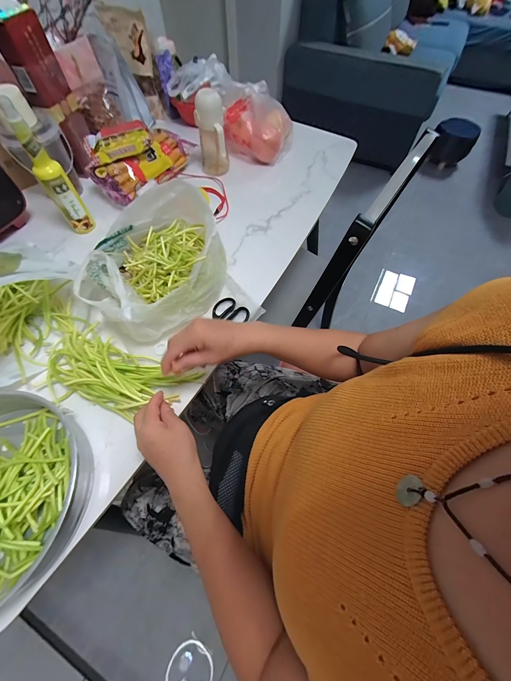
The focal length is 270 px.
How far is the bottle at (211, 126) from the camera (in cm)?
67.4
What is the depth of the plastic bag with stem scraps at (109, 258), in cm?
49.1
